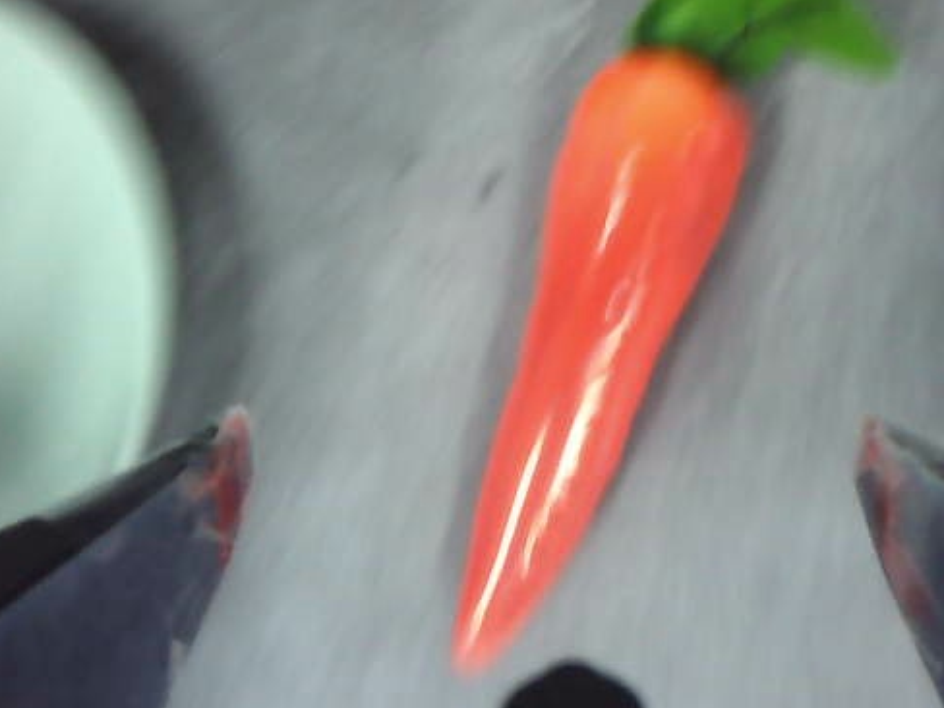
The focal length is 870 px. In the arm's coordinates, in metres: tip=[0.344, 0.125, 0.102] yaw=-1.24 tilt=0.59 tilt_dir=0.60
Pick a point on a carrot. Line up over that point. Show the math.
Carrot: pixel (614, 316)
Going straight down, the gripper lands at: (607, 442)
Error right in the image: about 0.002 m
Error up in the image: about 0.028 m
Image right, in the arm's axes = (cos(yaw), sin(yaw)) = (cos(-1.24), sin(-1.24)) = (0.325, -0.946)
Image up, in the arm's axes = (-sin(yaw), cos(yaw)) = (0.946, 0.325)
Move = error right * image right + error up * image up = 0.002 * (0.325, -0.946) + 0.028 * (0.946, 0.325) = (0.027, 0.007) m
Goal = tip + move = (0.344, 0.125) + (0.027, 0.007) = (0.371, 0.132) m
Length of the move = sqrt(0.027^2 + 0.007^2) = 0.028 m
Lined up already (within 0.02 m)? 0.028 >= 0.02, so no
